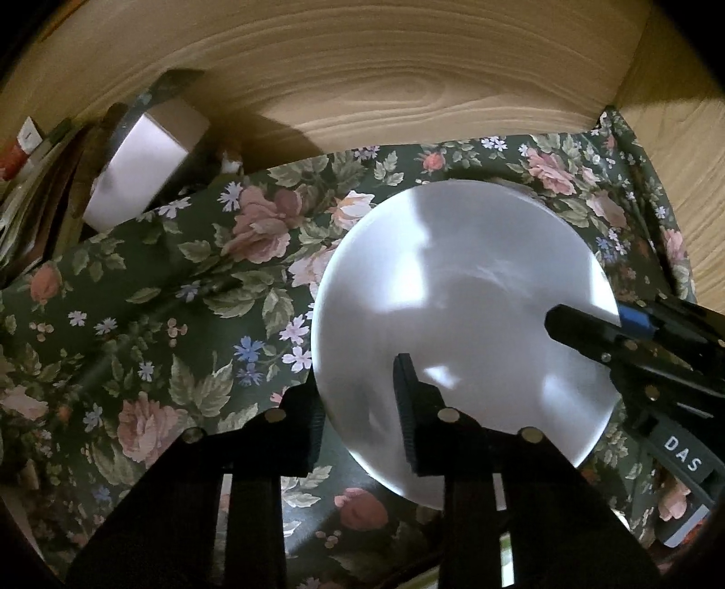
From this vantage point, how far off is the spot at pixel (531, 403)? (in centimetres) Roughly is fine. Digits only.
12
